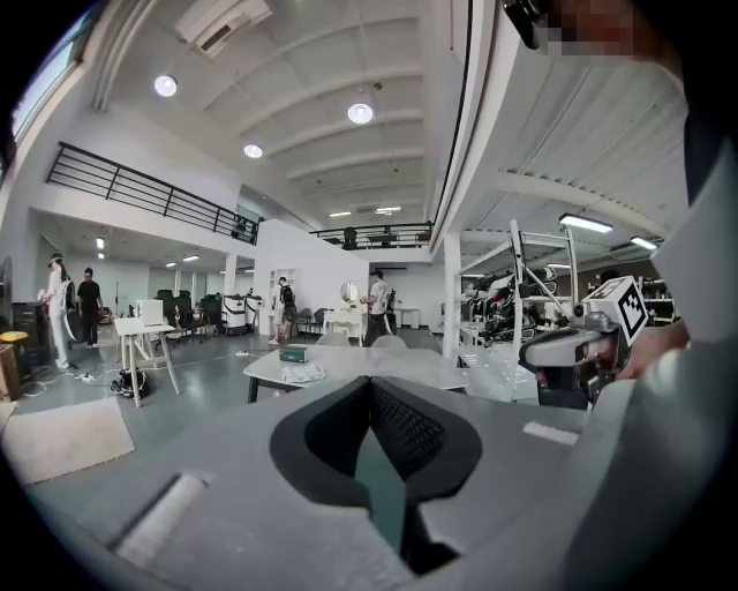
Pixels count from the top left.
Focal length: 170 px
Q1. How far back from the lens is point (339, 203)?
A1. 24.6 feet.

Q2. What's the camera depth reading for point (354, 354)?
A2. 4.0 feet.

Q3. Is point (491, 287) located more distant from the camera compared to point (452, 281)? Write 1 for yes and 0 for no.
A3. 0

